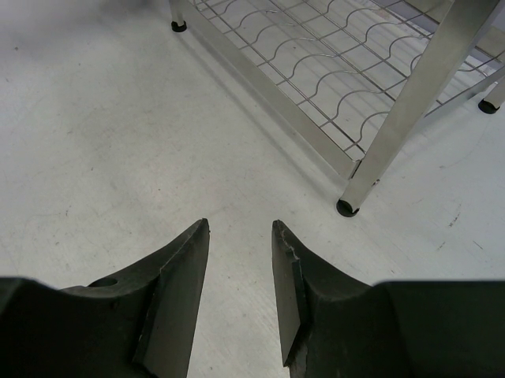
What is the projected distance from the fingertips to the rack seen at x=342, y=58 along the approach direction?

Still 34.8 centimeters.

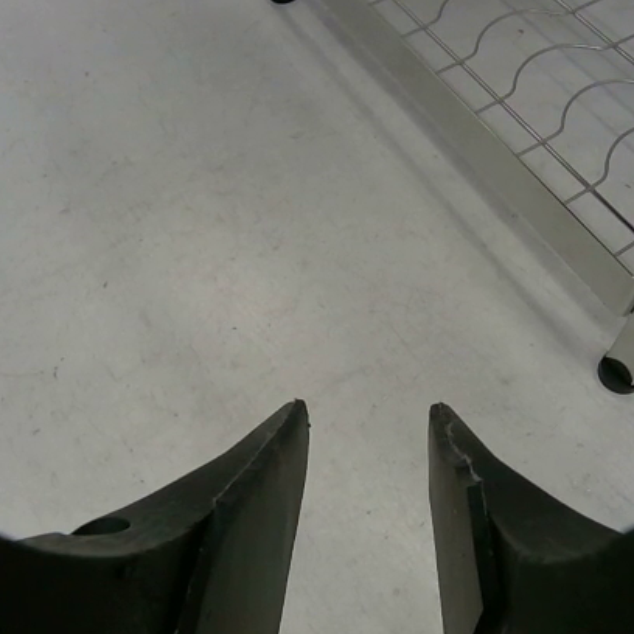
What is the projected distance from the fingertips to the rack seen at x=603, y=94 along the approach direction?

Still 30.2 centimeters.

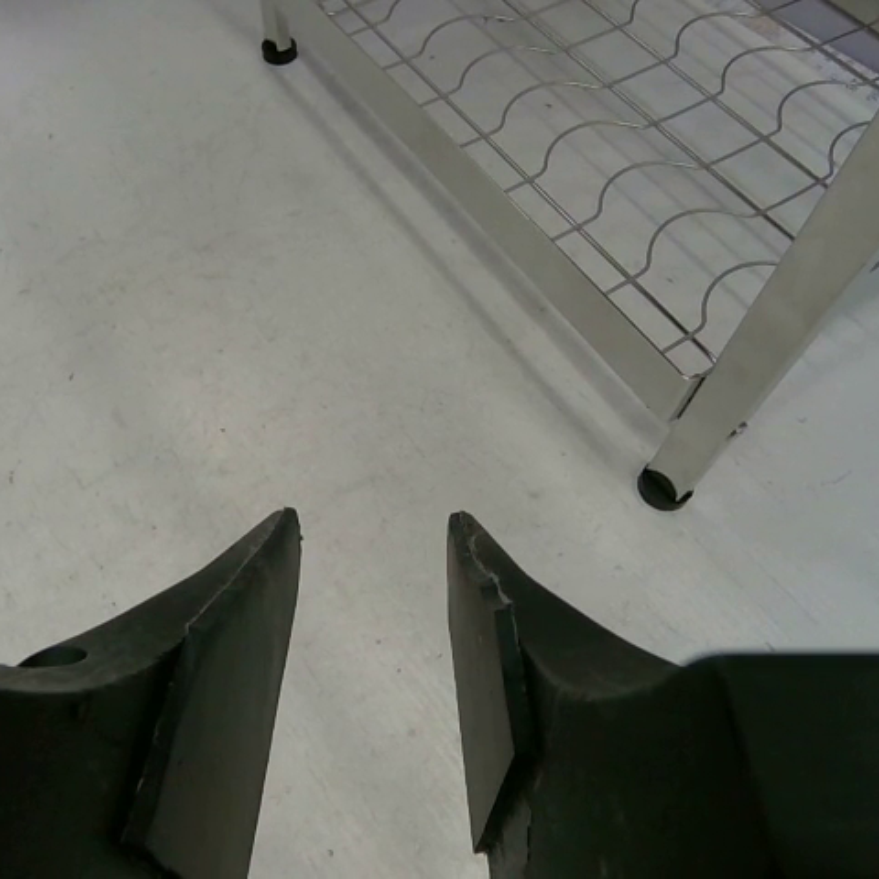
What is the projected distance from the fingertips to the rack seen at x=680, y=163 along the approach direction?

Still 31.6 centimeters.

